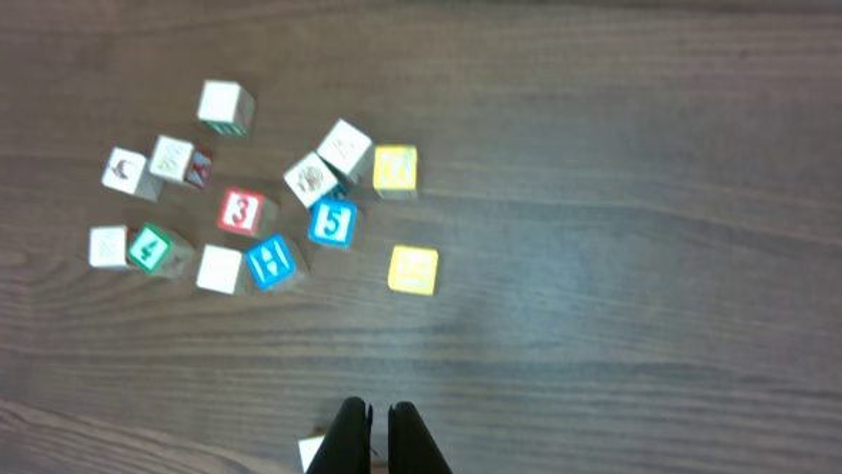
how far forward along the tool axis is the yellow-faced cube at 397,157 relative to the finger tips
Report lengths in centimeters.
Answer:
25.3 cm.
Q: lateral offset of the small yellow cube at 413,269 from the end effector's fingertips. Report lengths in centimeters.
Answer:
Right: 1.3 cm.
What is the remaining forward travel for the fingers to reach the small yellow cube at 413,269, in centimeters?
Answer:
20.8 cm.
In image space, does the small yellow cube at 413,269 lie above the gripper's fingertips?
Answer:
Yes.
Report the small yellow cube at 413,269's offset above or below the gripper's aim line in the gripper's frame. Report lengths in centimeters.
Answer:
Down: 6.7 cm.
